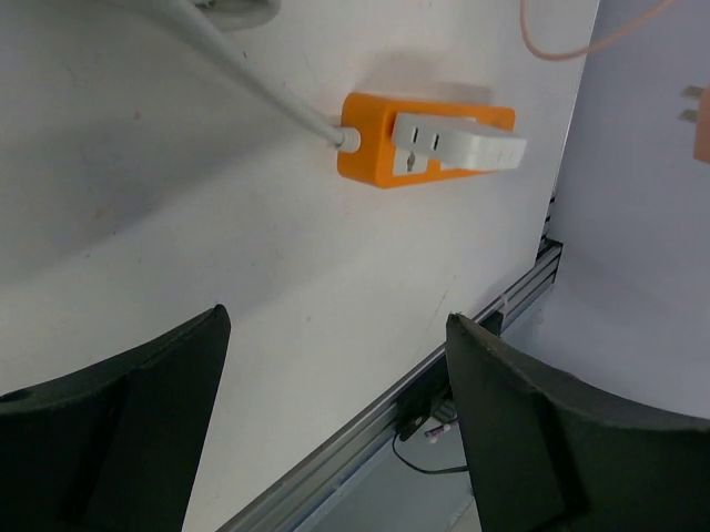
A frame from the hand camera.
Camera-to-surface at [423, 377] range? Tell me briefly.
Depth: 45.8 cm.

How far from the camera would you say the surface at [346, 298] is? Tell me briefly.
Roughly 31.4 cm.

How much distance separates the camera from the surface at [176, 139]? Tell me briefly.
About 18.3 cm.

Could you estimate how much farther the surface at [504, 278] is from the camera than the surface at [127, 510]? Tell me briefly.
44.9 cm more distance.

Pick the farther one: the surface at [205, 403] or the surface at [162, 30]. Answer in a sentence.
The surface at [162, 30] is further away.

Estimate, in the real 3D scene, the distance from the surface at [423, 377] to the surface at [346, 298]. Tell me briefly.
Around 18.9 cm, point to point.

